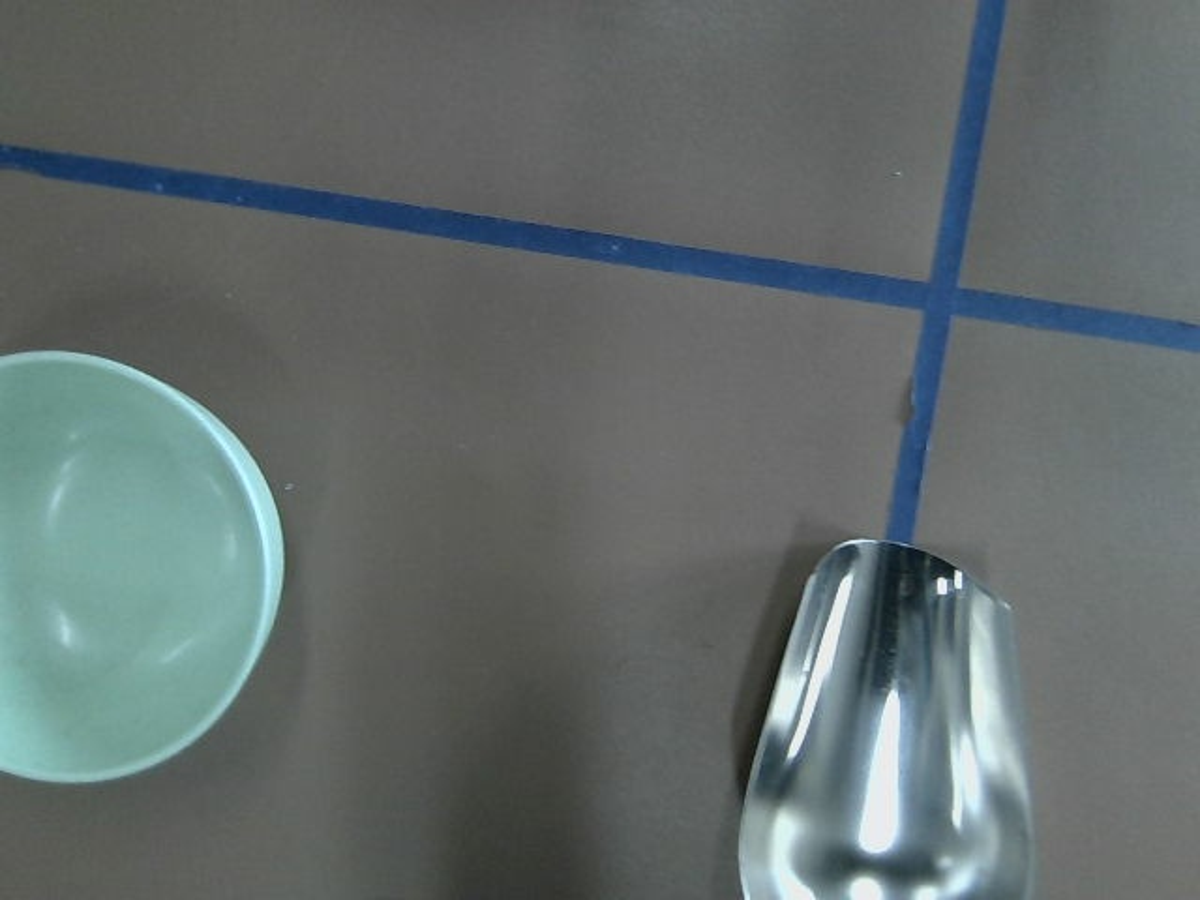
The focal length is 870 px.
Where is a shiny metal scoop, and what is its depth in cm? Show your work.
Location: (889, 786)
Opposite edges: (765, 720), (1020, 720)
Apparent size = 1020 - 765 = 255 px
Physical size ≈ 8.9 cm
Distance = focal length · physical size / apparent size = 870 · 8.9 / 255 = 30.4 cm
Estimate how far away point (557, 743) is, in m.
0.321
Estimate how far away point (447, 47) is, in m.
0.312
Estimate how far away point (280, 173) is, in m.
0.316
